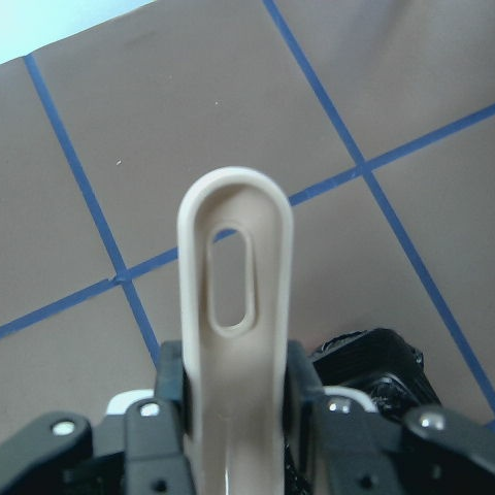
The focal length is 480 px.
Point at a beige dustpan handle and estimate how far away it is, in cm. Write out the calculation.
Position in the image: (234, 363)
Opposite edges: (183, 331), (287, 331)
Size in the image = 287 - 183 = 104 px
Real size ≈ 3.1 cm
Depth = focal length · real size / size in the image = 480 · 3.1 / 104 = 14.3 cm
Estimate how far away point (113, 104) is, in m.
0.453
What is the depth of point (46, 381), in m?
0.401
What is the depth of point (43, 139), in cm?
44.7
